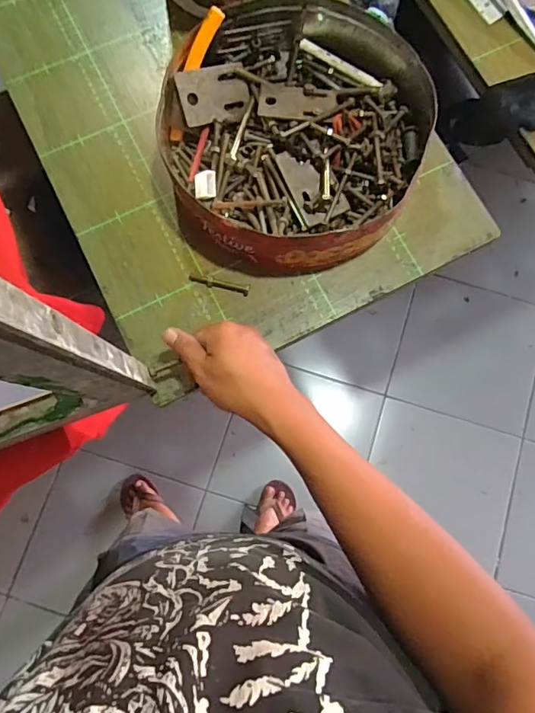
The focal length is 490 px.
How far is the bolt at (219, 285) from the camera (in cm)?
50.2
